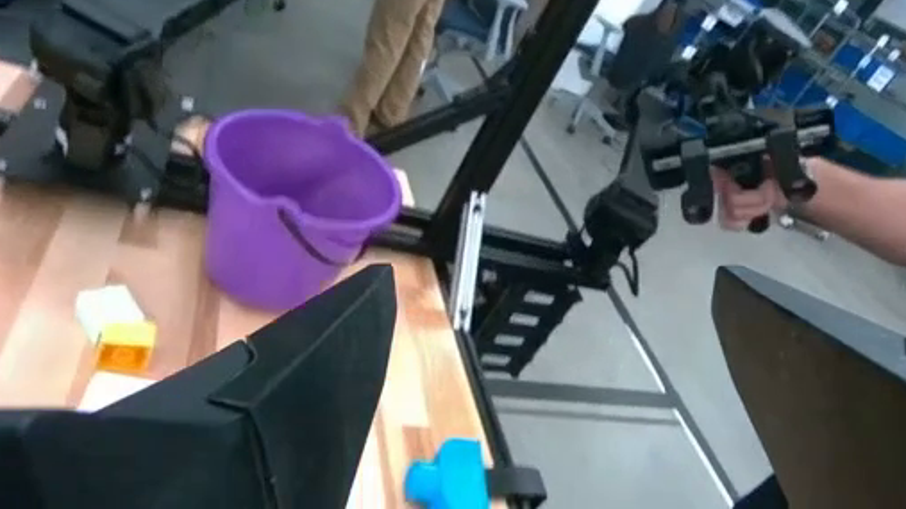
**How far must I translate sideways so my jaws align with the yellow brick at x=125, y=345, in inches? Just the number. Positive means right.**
-10.9

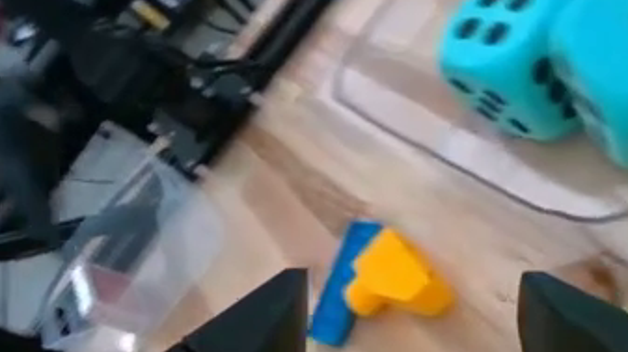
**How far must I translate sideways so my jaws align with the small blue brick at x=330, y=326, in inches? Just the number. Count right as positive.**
-1.2

